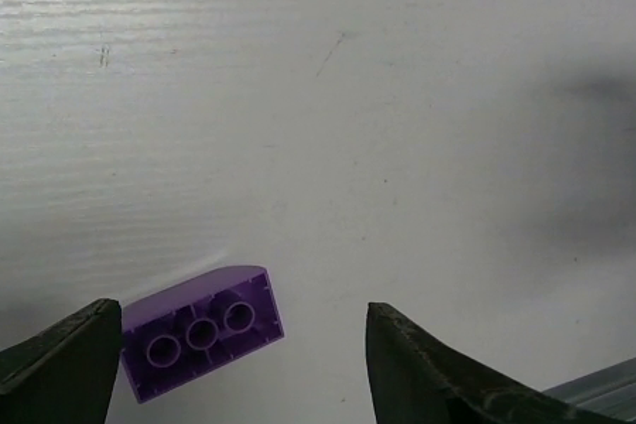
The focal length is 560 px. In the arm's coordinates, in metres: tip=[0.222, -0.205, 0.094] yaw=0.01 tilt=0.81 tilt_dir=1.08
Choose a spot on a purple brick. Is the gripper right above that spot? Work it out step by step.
Purple brick: pixel (216, 317)
Spot straight below the gripper: (156, 257)
Gap right in the image ≈ 0.018 m
Gap up in the image ≈ -0.021 m
Image right, in the arm's axes = (cos(yaw), sin(yaw)) = (cos(0.01), sin(0.01)) = (1.000, 0.010)
Image up, in the arm's axes = (-sin(yaw), cos(yaw)) = (-0.010, 1.000)
Move = gap right × image right + gap up × image up = 0.018 × (1.000, 0.010) + (-0.021) × (-0.010, 1.000) = (0.018, -0.021) m
Goal = tip + move = (0.222, -0.205) + (0.018, -0.021) = (0.240, -0.226) m
Length of the move = √(0.018² + (-0.021)²) = 0.028 m
Lined up (within 0.02 m)? 0.028 ≥ 0.02, so no
